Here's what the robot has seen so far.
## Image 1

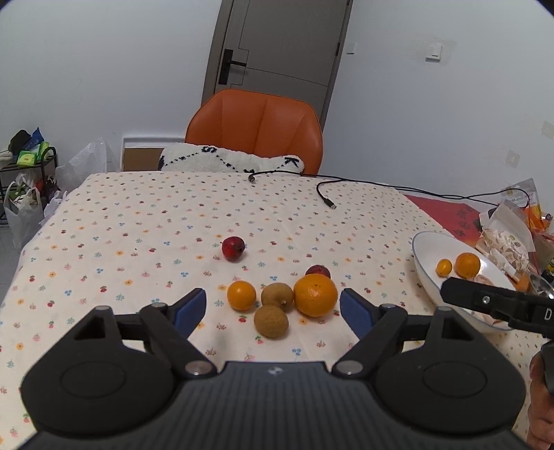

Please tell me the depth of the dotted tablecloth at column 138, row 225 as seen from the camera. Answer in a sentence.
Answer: The estimated depth of the dotted tablecloth at column 138, row 225 from the camera is 11.3 inches.
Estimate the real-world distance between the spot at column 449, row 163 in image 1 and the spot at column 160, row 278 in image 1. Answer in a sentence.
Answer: The actual distance between the spot at column 449, row 163 in image 1 and the spot at column 160, row 278 in image 1 is close to 44.6 inches.
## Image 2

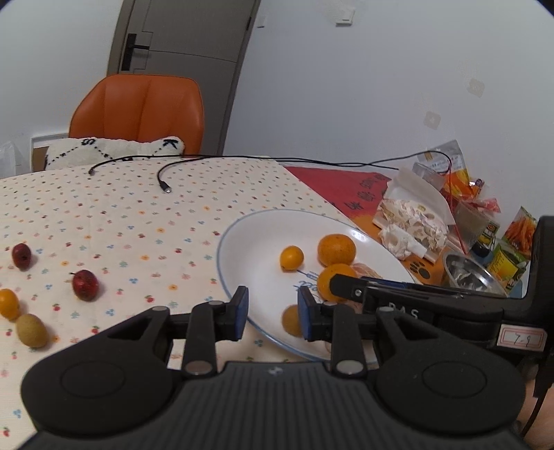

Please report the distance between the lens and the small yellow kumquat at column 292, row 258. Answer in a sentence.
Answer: From where the picture was taken, the small yellow kumquat at column 292, row 258 is about 10.2 inches away.
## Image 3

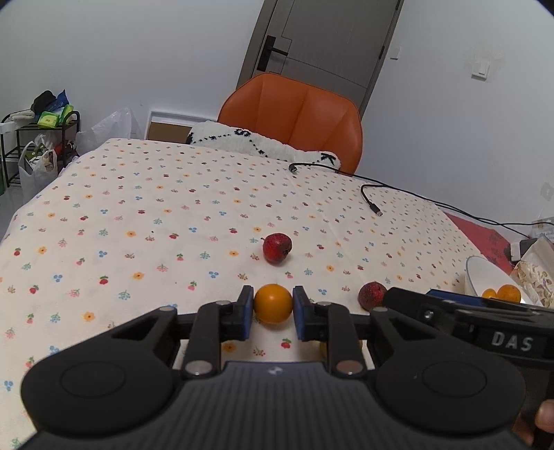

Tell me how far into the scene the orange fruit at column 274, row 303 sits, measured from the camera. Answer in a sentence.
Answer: The depth of the orange fruit at column 274, row 303 is 5.4 inches.
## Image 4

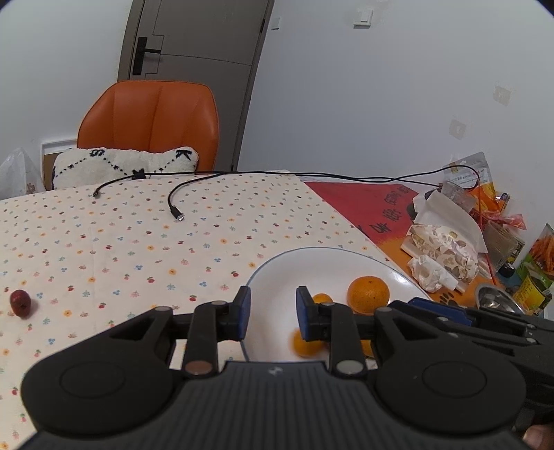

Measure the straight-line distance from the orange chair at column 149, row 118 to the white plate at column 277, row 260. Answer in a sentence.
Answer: The white plate at column 277, row 260 lies at a distance from the orange chair at column 149, row 118 of about 28.7 inches.
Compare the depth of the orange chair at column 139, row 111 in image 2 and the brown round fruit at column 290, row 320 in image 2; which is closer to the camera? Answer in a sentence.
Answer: Weighing the orange chair at column 139, row 111 in image 2 against the brown round fruit at column 290, row 320 in image 2 for camera distance, the nearer is the brown round fruit.
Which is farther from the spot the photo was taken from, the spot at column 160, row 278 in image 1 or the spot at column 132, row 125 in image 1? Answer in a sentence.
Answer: Given the spot at column 160, row 278 in image 1 and the spot at column 132, row 125 in image 1, the farther one from the lens is the spot at column 132, row 125 in image 1.
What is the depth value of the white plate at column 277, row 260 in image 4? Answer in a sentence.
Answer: Seen from the camera, the white plate at column 277, row 260 in image 4 lies at a depth of 9.5 inches.
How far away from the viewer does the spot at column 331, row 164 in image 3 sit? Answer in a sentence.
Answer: Along the camera's viewing axis, the spot at column 331, row 164 in image 3 is 29.5 inches out.
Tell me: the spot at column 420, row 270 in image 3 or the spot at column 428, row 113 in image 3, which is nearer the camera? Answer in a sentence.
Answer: Comparing how far the spot at column 420, row 270 in image 3 and the spot at column 428, row 113 in image 3 are from the camera, the nearer is the spot at column 420, row 270 in image 3.
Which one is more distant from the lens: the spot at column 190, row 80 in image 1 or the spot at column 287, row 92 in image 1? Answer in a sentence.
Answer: Of the spot at column 190, row 80 in image 1 and the spot at column 287, row 92 in image 1, the one with the larger depth is the spot at column 287, row 92 in image 1.
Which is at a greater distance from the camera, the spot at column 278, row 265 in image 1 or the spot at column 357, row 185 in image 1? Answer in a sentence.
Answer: From the camera's viewpoint, the farther of the spot at column 278, row 265 in image 1 and the spot at column 357, row 185 in image 1 is the spot at column 357, row 185 in image 1.
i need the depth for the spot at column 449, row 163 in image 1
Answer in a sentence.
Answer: The spot at column 449, row 163 in image 1 appears at a camera distance of 35.1 inches.
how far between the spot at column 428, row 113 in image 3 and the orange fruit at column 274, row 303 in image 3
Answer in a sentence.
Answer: Between the spot at column 428, row 113 in image 3 and the orange fruit at column 274, row 303 in image 3, the distance is 55.1 inches.
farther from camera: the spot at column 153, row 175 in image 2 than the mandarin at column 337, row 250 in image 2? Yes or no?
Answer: Yes
